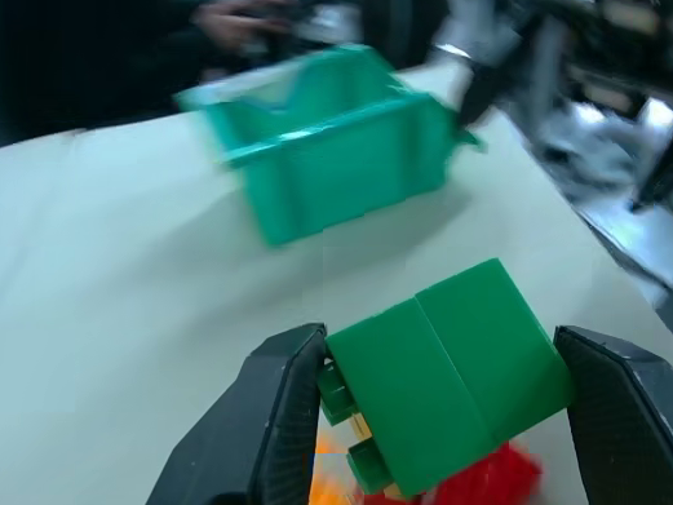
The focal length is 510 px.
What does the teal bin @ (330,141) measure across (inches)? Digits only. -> 5.4
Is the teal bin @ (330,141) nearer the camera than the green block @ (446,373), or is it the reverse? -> green block
